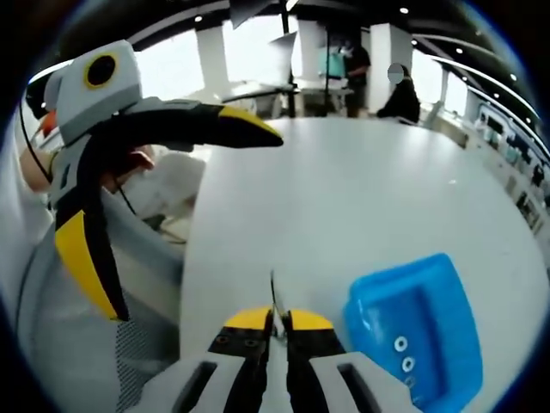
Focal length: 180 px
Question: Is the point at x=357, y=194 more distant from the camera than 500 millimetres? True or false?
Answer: False

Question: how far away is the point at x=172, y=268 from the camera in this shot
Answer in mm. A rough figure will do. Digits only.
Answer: 195

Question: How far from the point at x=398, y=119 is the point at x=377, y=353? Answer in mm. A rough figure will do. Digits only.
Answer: 1820

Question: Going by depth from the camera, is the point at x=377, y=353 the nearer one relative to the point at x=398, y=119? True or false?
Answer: True

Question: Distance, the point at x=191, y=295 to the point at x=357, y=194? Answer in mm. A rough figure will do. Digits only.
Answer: 280

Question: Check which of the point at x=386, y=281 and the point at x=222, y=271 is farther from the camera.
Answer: point at x=222, y=271

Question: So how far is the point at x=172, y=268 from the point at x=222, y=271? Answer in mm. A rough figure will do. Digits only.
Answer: 68

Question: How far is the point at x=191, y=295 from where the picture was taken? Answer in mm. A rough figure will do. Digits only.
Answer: 176

